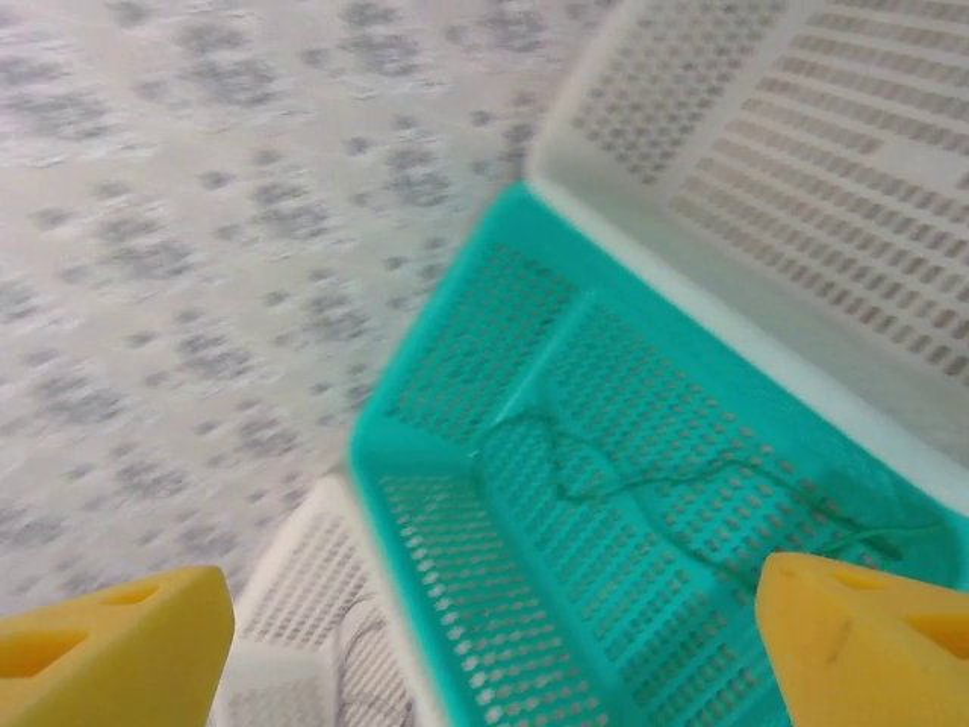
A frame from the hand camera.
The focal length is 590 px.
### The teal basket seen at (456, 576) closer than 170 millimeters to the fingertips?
Nope.

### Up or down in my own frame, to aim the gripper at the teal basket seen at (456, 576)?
Down.

